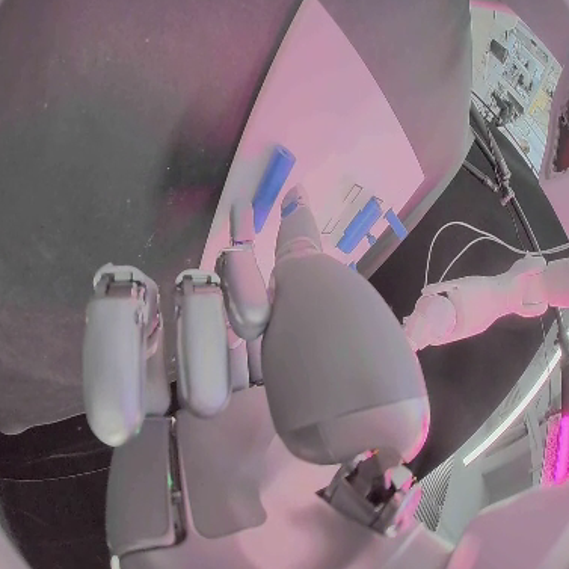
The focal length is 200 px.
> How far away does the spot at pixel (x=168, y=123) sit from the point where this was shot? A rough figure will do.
around 7 cm
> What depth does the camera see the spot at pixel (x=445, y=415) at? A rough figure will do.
around 80 cm
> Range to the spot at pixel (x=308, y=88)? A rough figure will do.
around 9 cm
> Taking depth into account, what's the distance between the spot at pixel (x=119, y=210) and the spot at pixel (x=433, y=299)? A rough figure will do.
around 52 cm
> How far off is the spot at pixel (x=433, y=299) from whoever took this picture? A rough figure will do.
around 38 cm
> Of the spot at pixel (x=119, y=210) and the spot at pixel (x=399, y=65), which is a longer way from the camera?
the spot at pixel (x=399, y=65)
